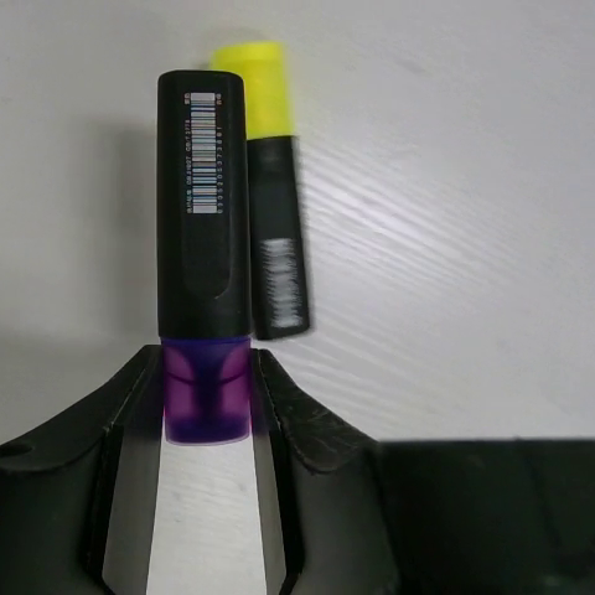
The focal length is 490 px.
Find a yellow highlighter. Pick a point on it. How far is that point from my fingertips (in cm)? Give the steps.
Where the fingertips would meet: pixel (207, 357), depth: about 14.9 cm
Yellow highlighter: pixel (279, 284), depth: about 17.8 cm
Ahead = object depth - fingertip depth = 17.8 - 14.9 = 2.9 cm
Right of the fingertips: about 2.5 cm
Down from the fingertips: about -2.4 cm
Distance = sqrt(ahead^2 + right^2 + down^2) = sqrt(2.9^2 + 2.5^2 + (-2.4)^2) = 4.5 cm
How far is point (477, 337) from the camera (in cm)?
21.0
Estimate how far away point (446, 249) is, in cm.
20.3
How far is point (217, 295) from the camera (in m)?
0.137
